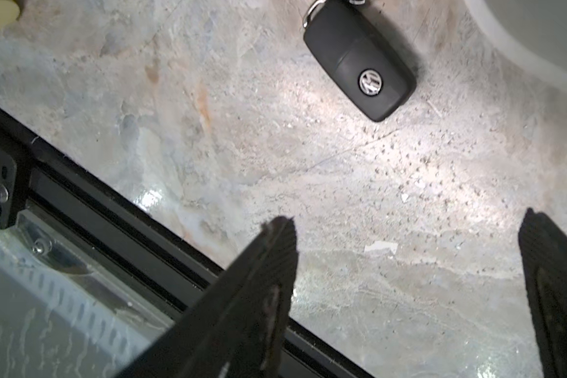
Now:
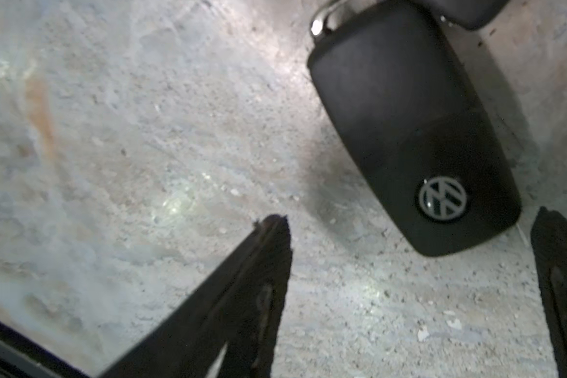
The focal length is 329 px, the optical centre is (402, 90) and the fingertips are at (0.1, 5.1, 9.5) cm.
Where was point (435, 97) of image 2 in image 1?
[353, 35]
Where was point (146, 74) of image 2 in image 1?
[245, 73]
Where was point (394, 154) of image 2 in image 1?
[343, 65]
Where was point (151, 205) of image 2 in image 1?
[253, 145]
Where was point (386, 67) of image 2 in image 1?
[332, 30]
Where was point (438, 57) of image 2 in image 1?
[353, 20]
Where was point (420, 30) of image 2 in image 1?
[343, 10]
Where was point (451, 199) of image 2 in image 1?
[374, 81]
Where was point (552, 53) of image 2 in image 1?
[413, 5]
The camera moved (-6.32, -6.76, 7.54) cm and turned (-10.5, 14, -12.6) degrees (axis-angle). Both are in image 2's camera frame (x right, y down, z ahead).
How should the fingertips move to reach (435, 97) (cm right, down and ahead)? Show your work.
Same point in image 1: (353, 35)
Lens distortion: small
With the camera's turn undone = (353, 35) rotated by (10.5, -14, 12.6) degrees = (284, -56)
Shift in y = -56 - 97 = -153 px
Pixels from centre = -56 - 90 = -146 px
Depth = (focal length * move down - pixels from centre * move ahead) / shift = (329 * (-6.76) - (-146) * 7.54) / (-153) = (-2224.04 - (-1100.84)) / (-153) = -1123.2 / (-153) = 7.3 cm
Right of the camera = (x - centre x) * depth / focal length = (435 - 402) * 7.3 / 329 = 0.7 cm
Down from the camera = (y - centre y) * depth / focal length = (97 - 90) * 7.3 / 329 = 0.2 cm
Offset = (right, down, depth) - fingertips = (0.7, 0.2, 7.3) - (0.1, 5.1, 9.5) = (0.6, -4.9, -2.2) cm
Between the fingers? no
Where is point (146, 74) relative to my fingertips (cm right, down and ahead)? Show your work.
Same point in image 1: (245, 73)
Lens distortion: small
With the camera's turn undone = (245, 73) rotated by (10.5, -14, 12.6) degrees = (139, -49)
Shift in y = -49 - 74 = -123 px
Pixels from centre = -49 - 90 = -139 px
Depth = (focal length * move down - pixels from centre * move ahead) / shift = (329 * (-6.76) - (-139) * 7.54) / (-123) = (-2224.04 - (-1048.06)) / (-123) = -1175.98 / (-123) = 9.6 cm
Right of the camera = (x - centre x) * depth / focal length = (146 - 402) * 9.6 / 329 = -7.5 cm
Down from the camera = (y - centre y) * depth / focal length = (74 - 90) * 9.6 / 329 = -0.5 cm
Offset = (right, down, depth) - fingertips = (-7.5, -0.5, 9.6) - (0.1, 5.1, 9.5) = (-7.6, -5.6, 0.1) cm
Between the fingers? no
